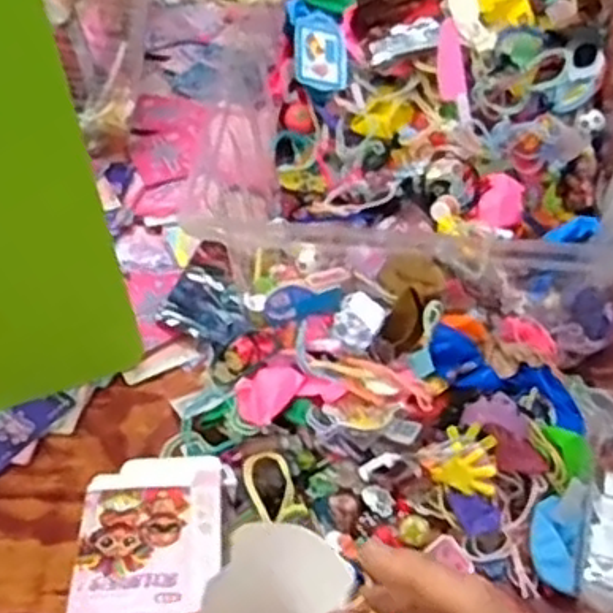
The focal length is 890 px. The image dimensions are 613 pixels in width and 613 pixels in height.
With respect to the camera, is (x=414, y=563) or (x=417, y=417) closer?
(x=414, y=563)

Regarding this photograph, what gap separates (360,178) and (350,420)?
26.3cm

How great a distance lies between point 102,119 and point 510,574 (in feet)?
1.733

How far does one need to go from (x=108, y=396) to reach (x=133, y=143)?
28.2cm

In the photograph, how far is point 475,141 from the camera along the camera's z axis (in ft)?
2.554

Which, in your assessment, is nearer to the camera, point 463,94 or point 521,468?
point 521,468

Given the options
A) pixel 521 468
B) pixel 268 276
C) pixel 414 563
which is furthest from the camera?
pixel 268 276

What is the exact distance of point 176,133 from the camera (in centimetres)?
87.2

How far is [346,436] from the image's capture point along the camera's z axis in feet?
1.989

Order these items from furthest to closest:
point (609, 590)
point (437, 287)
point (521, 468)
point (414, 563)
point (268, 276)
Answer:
point (268, 276) → point (437, 287) → point (521, 468) → point (609, 590) → point (414, 563)

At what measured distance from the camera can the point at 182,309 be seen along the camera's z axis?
73.6cm

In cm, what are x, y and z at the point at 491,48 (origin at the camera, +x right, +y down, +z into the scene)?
(15.8, -21.6, 79.6)

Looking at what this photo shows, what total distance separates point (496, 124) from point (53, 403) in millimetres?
430

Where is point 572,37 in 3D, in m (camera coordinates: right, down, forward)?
(0.228, -0.227, 0.802)

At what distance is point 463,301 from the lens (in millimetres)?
669

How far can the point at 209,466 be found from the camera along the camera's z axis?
1.942ft

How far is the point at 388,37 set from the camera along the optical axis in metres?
0.800

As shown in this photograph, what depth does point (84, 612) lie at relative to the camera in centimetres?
51.2

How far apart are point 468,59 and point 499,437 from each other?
0.356 metres

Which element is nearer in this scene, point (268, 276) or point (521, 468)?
point (521, 468)

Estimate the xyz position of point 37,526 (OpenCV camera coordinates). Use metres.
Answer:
(-0.192, 0.158, 0.625)

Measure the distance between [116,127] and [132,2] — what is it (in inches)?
4.42

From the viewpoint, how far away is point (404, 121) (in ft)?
2.635
